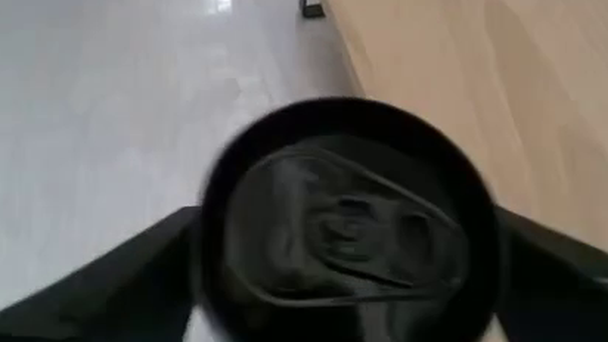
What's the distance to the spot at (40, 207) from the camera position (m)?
0.207

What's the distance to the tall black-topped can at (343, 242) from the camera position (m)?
0.102

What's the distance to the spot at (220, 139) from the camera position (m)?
0.227

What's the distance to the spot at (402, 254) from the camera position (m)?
0.102

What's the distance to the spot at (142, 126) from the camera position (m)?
0.226

